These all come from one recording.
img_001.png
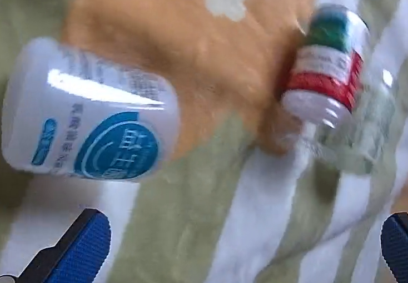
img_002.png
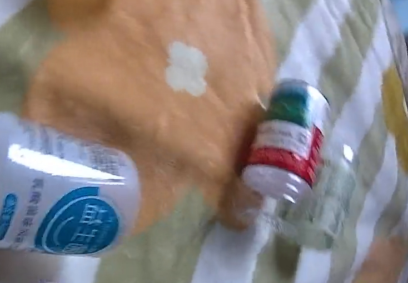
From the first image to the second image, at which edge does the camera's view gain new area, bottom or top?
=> top
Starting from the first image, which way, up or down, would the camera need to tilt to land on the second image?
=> up
